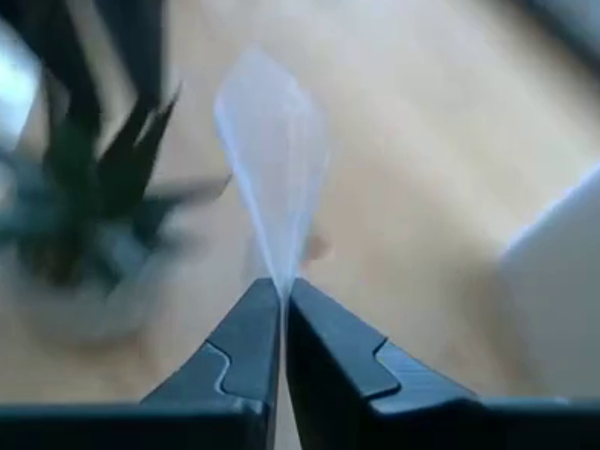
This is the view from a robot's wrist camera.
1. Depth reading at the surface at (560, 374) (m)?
0.297 m
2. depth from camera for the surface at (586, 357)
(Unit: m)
0.281 m
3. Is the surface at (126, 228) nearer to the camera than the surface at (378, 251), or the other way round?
the surface at (126, 228)
